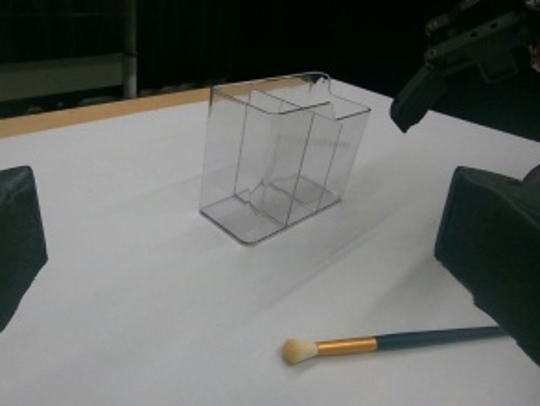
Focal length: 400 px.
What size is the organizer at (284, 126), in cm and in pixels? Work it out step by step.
True span ≈ 13.2 cm
Opposite edges: (277, 232), (292, 76)
Span in pixels = √((292 − 277)² + (232 − 76)²) = 157 px
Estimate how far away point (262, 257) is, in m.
0.28
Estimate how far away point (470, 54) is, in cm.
24.0
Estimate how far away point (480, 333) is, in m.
0.24
